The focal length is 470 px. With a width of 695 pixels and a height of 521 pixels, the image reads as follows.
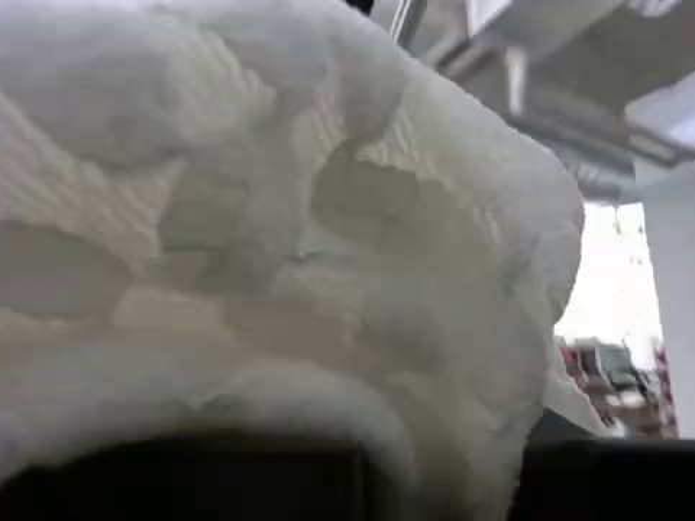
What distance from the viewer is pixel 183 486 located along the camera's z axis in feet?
0.116

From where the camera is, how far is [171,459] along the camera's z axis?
3.6cm

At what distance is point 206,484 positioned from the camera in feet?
0.115

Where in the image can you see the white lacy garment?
[445, 436]

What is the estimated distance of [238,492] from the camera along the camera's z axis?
0.116 feet

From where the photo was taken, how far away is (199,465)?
0.115 ft
